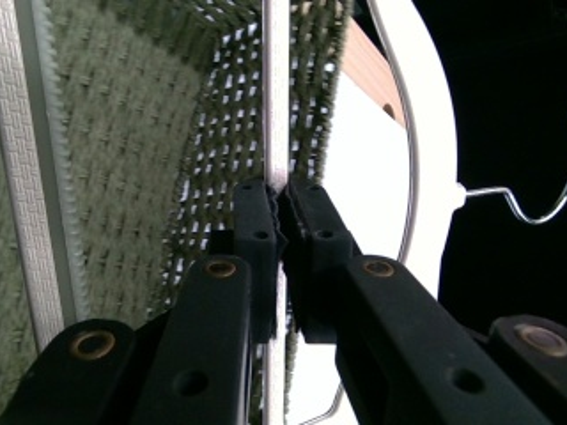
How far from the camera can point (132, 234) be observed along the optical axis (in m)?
0.237

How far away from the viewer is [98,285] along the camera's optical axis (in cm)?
22.0

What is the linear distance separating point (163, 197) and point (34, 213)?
0.595 ft

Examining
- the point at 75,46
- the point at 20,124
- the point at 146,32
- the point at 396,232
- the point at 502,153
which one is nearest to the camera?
the point at 20,124

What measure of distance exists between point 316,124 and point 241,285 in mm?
156

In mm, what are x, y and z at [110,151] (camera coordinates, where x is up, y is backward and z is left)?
(37, -224, 105)

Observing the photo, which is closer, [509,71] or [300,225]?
[300,225]

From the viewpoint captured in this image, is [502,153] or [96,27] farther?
[502,153]

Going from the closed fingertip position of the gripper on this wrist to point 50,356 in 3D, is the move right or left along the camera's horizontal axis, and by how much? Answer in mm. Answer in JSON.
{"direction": "left", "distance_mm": 30}

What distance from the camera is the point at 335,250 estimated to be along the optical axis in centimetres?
8.2

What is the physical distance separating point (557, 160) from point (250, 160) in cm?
108.4

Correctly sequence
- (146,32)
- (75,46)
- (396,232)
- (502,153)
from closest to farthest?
(75,46)
(146,32)
(396,232)
(502,153)

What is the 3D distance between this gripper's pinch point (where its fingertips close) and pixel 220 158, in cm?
14.9

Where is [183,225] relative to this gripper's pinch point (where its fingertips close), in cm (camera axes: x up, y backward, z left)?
(-1.3, -14.6, 6.3)

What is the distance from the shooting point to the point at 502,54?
3.715 ft

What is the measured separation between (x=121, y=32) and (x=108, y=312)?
171 millimetres

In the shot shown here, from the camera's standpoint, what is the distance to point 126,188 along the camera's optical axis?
23.3cm

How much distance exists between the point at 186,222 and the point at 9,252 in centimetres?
10.3

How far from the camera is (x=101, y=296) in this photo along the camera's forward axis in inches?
8.73

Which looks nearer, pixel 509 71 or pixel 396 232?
pixel 396 232

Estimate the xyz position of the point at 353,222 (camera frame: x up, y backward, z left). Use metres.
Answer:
(-0.012, -0.472, -0.083)

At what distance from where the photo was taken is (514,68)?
111.8 cm

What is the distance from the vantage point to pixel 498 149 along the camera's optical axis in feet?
3.685

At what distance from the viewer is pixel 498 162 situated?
1.118 meters

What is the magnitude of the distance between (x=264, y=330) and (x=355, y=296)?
0.085 ft

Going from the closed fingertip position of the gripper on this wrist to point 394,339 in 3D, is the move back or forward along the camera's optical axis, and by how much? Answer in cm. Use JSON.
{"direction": "back", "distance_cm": 5.0}

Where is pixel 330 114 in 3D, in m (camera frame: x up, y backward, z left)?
(0.052, -0.208, -0.025)
